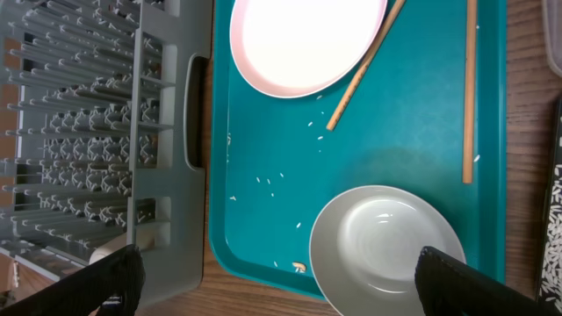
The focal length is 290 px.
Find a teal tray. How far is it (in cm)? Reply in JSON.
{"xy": [392, 145], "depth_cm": 26.7}
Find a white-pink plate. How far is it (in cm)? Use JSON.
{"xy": [301, 39], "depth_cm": 31.9}
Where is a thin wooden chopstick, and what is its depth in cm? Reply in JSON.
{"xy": [370, 55], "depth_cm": 27.9}
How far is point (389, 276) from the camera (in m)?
0.263
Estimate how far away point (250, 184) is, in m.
0.351
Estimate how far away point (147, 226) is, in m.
0.327
